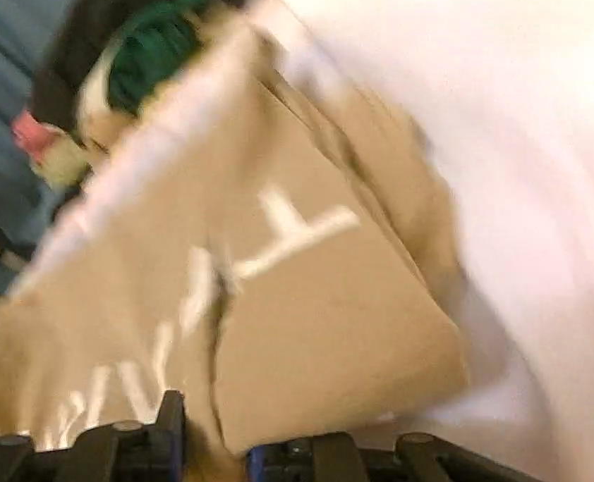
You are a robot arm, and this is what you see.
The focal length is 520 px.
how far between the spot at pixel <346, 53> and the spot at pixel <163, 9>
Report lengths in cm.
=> 78.4 centimetres
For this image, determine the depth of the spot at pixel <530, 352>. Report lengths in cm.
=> 11.3 centimetres
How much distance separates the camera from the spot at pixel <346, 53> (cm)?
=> 22.7 centimetres
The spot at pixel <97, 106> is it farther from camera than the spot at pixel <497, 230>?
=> yes
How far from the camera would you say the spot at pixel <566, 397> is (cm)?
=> 10.1 centimetres
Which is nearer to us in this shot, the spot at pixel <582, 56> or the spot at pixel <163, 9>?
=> the spot at pixel <582, 56>
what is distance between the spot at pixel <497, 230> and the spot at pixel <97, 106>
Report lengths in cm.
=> 91.8 centimetres
